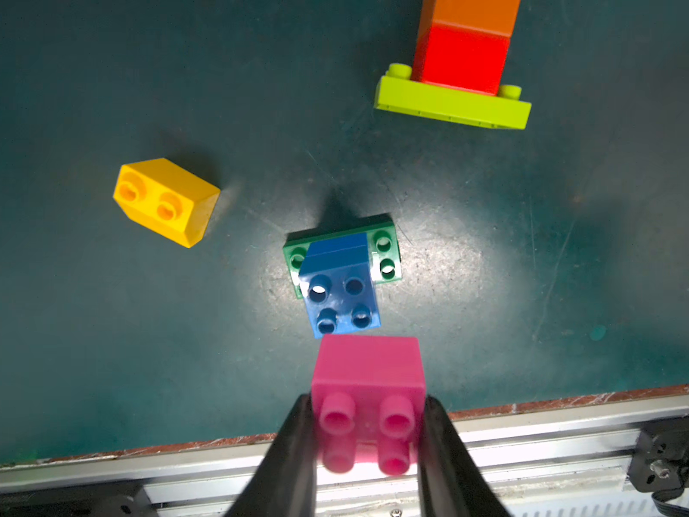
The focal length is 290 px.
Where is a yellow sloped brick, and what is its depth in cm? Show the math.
Pixel: (171, 202)
Opposite edges: (148, 229), (179, 166)
Size in the image = sqrt((179 - 148)^2 + (229 - 166)^2) = 70 px
True size ≈ 3.3 cm
Depth = focal length * true size / size in the image = 290 * 3.3 / 70 = 13.7 cm
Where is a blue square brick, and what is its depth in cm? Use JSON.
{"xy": [340, 290], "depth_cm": 13.3}
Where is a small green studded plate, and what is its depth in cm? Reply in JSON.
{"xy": [384, 250], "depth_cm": 16.0}
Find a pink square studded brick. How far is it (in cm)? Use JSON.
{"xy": [368, 372], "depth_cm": 8.0}
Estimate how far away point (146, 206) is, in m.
0.132
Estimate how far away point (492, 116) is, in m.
0.119
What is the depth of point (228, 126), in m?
0.146
